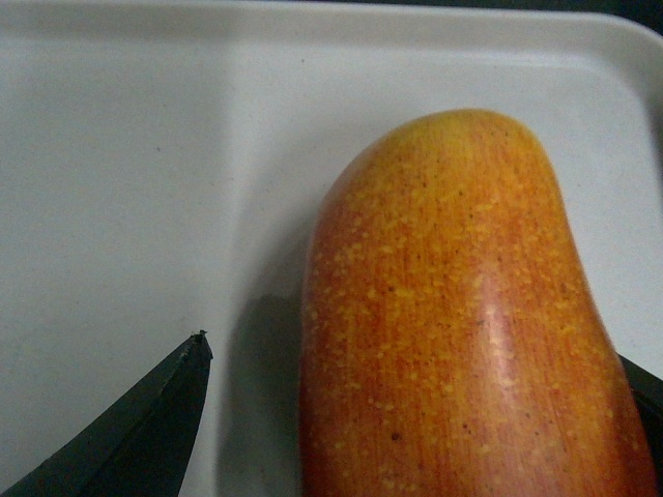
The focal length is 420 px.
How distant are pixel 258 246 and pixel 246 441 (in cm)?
5.0

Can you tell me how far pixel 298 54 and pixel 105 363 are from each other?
4.05 inches

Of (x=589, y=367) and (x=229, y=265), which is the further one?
(x=229, y=265)

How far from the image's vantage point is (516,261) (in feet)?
0.211

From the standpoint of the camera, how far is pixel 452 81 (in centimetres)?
12.8

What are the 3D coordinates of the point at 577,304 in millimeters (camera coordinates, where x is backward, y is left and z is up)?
(-68, -39, -8)

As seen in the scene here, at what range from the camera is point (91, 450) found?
66 millimetres

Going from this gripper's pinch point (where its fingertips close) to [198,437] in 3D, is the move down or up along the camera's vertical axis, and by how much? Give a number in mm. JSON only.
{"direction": "down", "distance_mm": 21}

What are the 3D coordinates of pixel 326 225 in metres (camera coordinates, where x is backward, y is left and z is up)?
(-0.077, 0.003, 0.006)

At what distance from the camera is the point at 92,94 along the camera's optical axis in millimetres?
122

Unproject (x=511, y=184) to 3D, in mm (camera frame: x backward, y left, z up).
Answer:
(-69, -28, 12)

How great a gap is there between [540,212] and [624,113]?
0.298 feet

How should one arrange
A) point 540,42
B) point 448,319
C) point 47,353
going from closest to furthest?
point 448,319
point 47,353
point 540,42

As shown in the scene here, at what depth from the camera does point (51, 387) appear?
105 millimetres

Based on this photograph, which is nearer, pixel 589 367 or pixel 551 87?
pixel 589 367

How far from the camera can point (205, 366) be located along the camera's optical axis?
96mm

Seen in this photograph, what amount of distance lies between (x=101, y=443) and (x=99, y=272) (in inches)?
2.29

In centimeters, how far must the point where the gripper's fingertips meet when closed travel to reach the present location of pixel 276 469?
3.9

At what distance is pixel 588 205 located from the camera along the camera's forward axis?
0.403 ft

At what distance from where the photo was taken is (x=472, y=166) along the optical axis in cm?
6.9

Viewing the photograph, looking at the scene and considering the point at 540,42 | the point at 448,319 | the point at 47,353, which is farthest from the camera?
the point at 540,42

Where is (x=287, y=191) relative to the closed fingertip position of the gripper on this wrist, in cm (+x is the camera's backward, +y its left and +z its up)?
(-1.9, 2.4, 4.2)

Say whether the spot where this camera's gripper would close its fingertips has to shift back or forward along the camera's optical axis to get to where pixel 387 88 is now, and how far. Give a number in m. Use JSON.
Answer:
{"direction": "forward", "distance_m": 0.026}

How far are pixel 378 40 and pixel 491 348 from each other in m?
0.103

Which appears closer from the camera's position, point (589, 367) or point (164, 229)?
point (589, 367)

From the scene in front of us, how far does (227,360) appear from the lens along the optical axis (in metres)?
0.108

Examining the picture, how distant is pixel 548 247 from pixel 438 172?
0.022m
